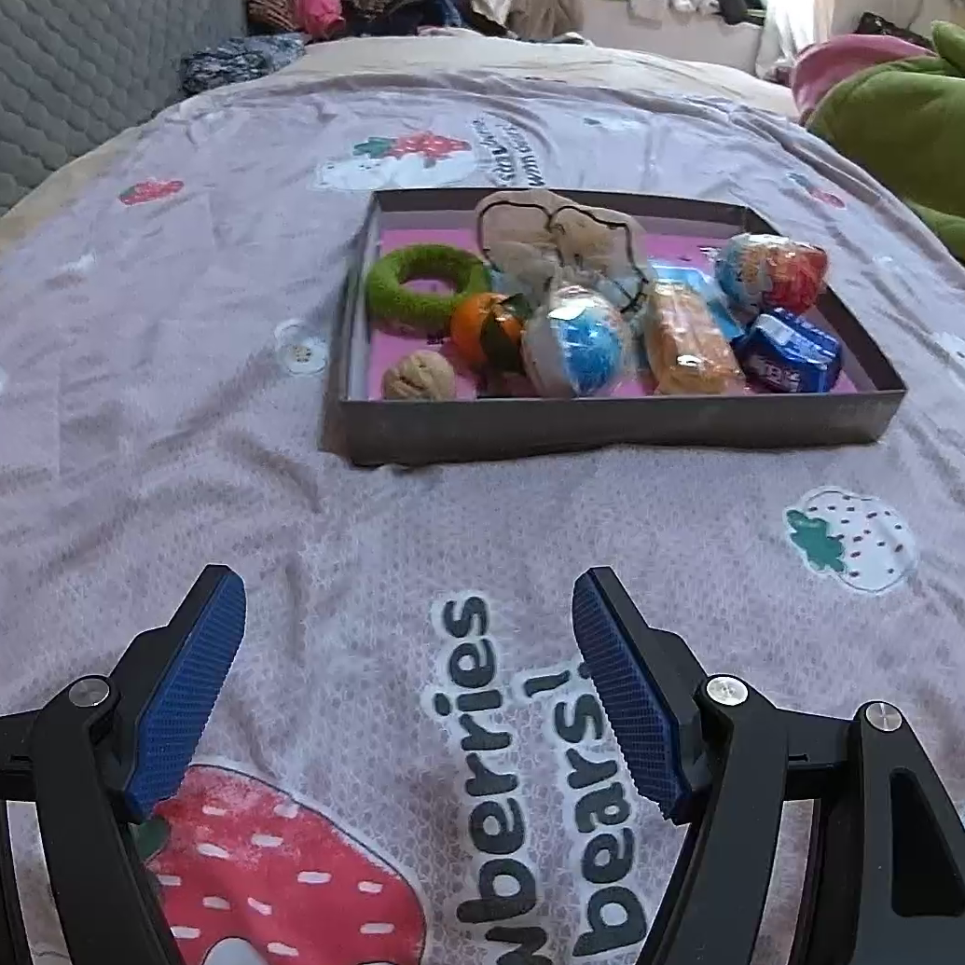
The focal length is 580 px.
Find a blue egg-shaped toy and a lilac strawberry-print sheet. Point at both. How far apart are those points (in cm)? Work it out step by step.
Blue egg-shaped toy: at (575, 342), depth ~ 22.7 cm
Lilac strawberry-print sheet: at (405, 805), depth ~ 14.3 cm
Difference across the image ~ 16.0 cm
Depth difference = 22.7 - 14.3 = 8.4 cm
Total distance = sqrt(difference across the image**2 + depth difference**2) = sqrt(16.0**2 + 8.4**2) = 18.1 cm
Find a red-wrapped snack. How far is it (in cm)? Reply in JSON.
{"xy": [762, 270], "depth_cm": 29.3}
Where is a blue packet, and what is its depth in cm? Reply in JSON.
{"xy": [788, 354], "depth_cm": 25.5}
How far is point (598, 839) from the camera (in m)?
0.126
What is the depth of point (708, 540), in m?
0.204
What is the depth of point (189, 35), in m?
1.020
